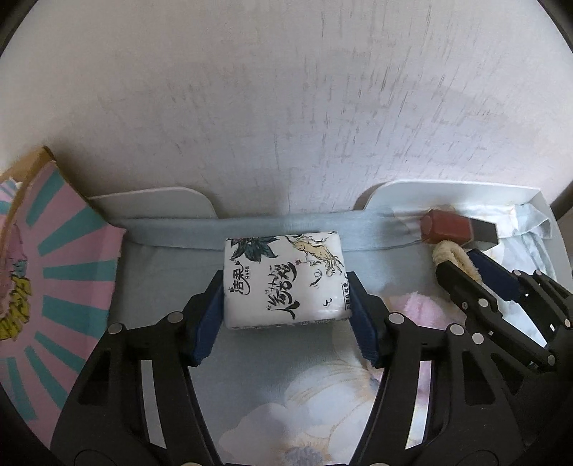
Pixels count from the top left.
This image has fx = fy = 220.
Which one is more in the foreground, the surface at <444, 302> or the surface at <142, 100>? The surface at <142, 100>.
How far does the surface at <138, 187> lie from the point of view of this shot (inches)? Approximately 5.2in.
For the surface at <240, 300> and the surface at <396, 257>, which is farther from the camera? The surface at <396, 257>.
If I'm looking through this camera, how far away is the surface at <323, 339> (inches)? Approximately 4.7in.
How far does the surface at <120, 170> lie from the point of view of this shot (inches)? Approximately 4.6in.
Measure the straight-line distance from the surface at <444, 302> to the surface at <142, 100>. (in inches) Approximately 9.1in.
